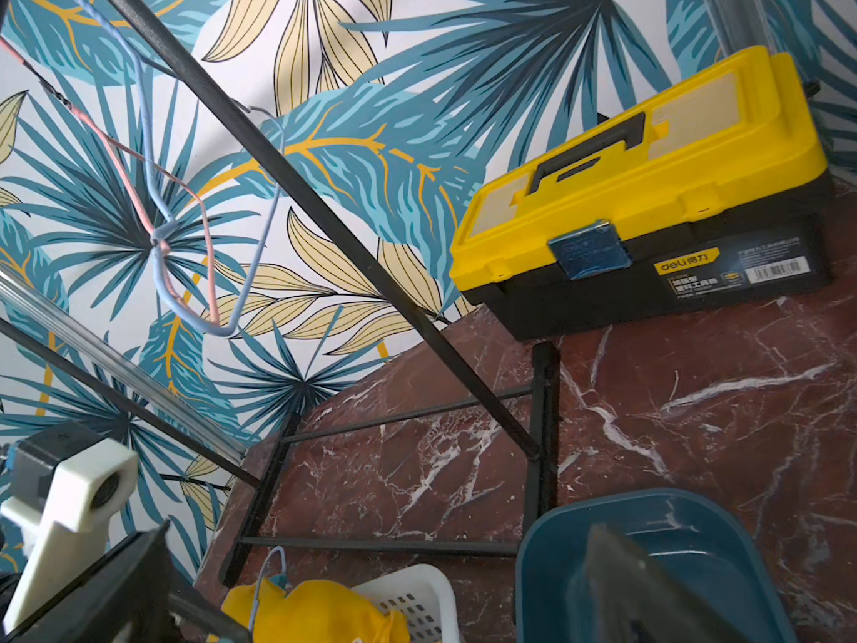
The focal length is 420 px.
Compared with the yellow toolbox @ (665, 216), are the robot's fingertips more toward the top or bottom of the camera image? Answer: bottom
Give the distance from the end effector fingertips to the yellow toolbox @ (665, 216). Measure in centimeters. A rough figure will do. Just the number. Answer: 42
